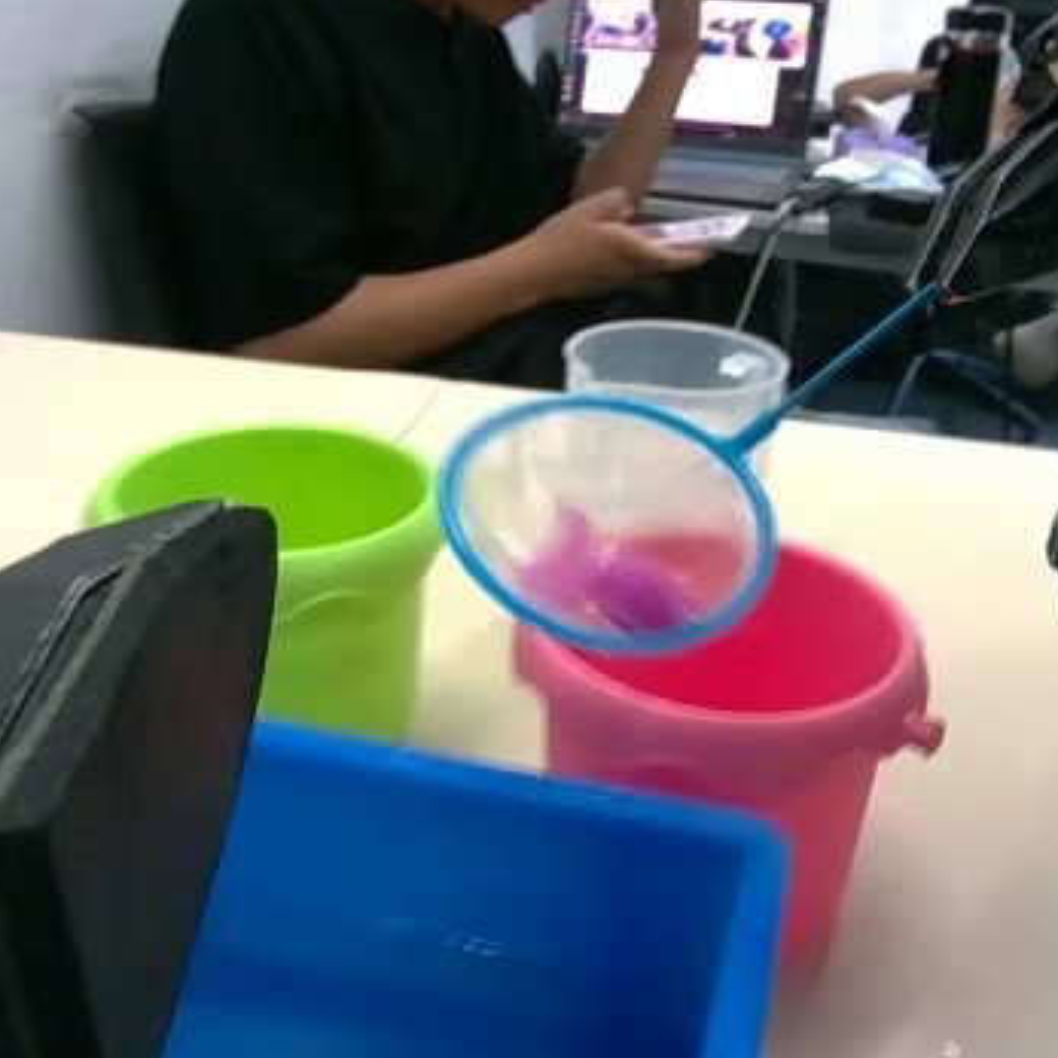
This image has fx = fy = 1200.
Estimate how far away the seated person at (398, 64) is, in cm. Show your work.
True span ≈ 46.1 cm
Edges: (160, 62), (691, 68)
Span in the image = sqrt((691 - 160)^2 + (68 - 62)^2) = 531 px
Depth = focal length * true span / span in the image = 1200 * 46.1 / 531 = 104.2 cm
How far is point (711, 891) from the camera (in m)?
0.28
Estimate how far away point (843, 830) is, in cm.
32.3
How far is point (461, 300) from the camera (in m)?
1.01
